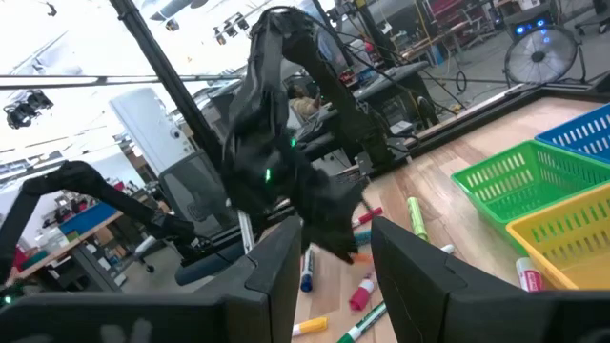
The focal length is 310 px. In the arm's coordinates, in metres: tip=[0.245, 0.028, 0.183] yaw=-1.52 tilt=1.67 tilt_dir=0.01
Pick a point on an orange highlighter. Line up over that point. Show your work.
Orange highlighter: at (315, 325)
Spot straight below the gripper: below the image
Gap right in the image: about -0.101 m
Gap up in the image: about 0.218 m
Image right, in the arm's axes = (cos(yaw), sin(yaw)) = (cos(-1.52), sin(-1.52)) = (0.051, -0.999)
Image up, in the arm's axes = (-sin(yaw), cos(yaw)) = (0.999, 0.051)
Move = gap right * image right + gap up * image up = -0.101 * (0.051, -0.999) + 0.218 * (0.999, 0.051) = (0.213, 0.112) m
New position = tip + move = (0.245, 0.028) + (0.213, 0.112) = (0.458, 0.140) m
Distance to move = sqrt(0.213^2 + 0.112^2) = 0.241 m
Lined up before the move (within 0.02 m)? 0.241 >= 0.02, so no
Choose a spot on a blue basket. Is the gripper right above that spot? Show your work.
Blue basket: at (581, 136)
Spot straight below the gripper: below the image
Gap right in the image: about 0.302 m
Gap up in the image: about 0.292 m
Image right, in the arm's axes = (cos(yaw), sin(yaw)) = (cos(-1.52), sin(-1.52)) = (0.051, -0.999)
Image up, in the arm's axes = (-sin(yaw), cos(yaw)) = (0.999, 0.051)
Move = gap right * image right + gap up * image up = 0.302 * (0.051, -0.999) + 0.292 * (0.999, 0.051) = (0.307, -0.287) m
New position = tip + move = (0.245, 0.028) + (0.307, -0.287) = (0.552, -0.259) m
Distance to move = sqrt(0.307^2 + (-0.287)^2) = 0.420 m
Lined up (within 0.02 m)? 0.420 >= 0.02, so no
